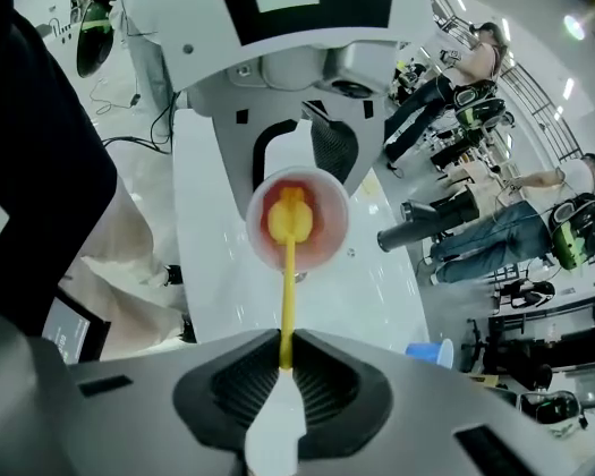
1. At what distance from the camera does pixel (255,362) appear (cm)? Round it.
roughly 7 centimetres
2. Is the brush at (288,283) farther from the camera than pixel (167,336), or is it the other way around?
pixel (167,336)
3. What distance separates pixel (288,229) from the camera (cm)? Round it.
roughly 14 centimetres
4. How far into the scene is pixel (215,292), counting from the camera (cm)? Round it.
roughly 19 centimetres
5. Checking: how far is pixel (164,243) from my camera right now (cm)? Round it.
roughly 81 centimetres
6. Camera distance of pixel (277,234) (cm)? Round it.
roughly 14 centimetres
